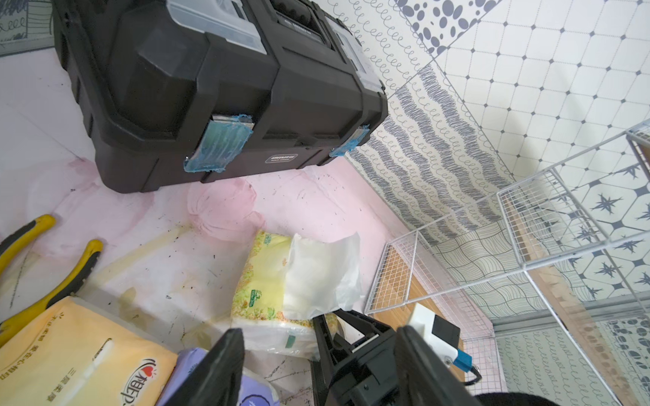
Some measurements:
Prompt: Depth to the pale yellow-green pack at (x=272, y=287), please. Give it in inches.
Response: It's roughly 9.4 in from the lens.

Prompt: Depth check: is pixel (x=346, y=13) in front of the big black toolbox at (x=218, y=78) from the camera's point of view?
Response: no

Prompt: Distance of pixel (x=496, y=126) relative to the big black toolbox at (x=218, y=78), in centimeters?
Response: About 57.3 cm apart.

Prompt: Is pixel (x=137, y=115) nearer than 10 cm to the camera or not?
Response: no

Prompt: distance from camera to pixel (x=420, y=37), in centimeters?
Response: Around 48.7 cm.

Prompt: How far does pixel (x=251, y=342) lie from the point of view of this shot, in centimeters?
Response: It's 23.8 cm away.

